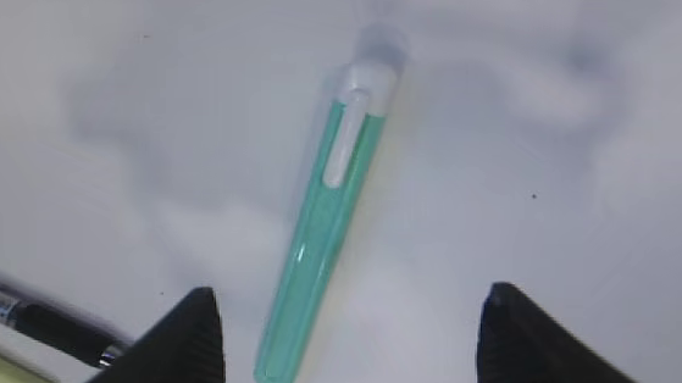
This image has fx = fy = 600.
- What's the left-right separation from the fingertips to the black pen at (38,321)? [mm] Write numbers in words.
- one hundred eighteen millimetres left
- What's the left-right separation from the fingertips to the slim teal plastic knife at (358,111)? [mm] Write numbers in words.
- four millimetres right
- How far away along the pointing direction is the slim teal plastic knife at (358,111) from the gripper fingertips? [mm] Write numbers in words.
- fifty-five millimetres
- Tell me the up/down offset of the black pen at (38,321) relative to the end effector's line of sight in the wrist image. [mm] Write numbers in words.
- seventy-five millimetres down
- Please tell me how far I should go up or down in the tool frame to center on the slim teal plastic knife at (358,111). [mm] Write numbers in words.
- twenty-two millimetres up
- If the end effector travels 60 millimetres straight along where it's pointed, does it stop short of the black pen at (38,321)? (Y/N)
- Y
